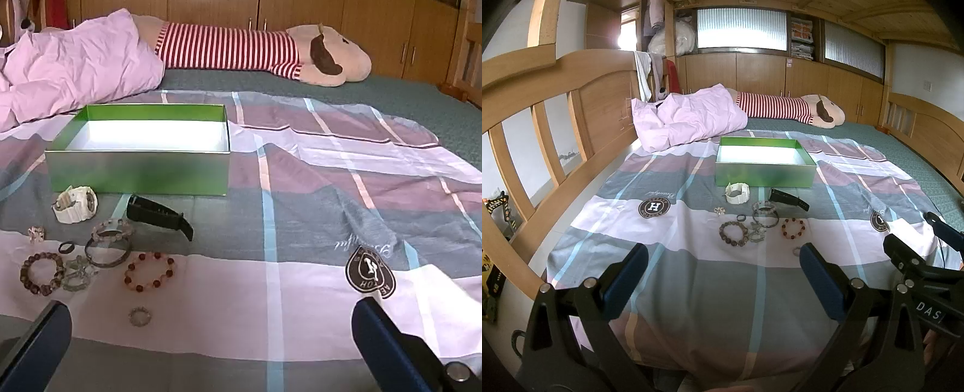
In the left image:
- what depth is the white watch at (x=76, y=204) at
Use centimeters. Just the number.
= 39.8
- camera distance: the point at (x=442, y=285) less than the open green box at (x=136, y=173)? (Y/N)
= Y.
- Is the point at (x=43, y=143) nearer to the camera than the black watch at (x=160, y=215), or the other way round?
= black watch at (x=160, y=215)
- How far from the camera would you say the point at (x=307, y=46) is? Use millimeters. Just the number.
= 1117
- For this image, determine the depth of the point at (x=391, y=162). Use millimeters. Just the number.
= 648
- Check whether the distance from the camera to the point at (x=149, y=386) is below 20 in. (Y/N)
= Y.
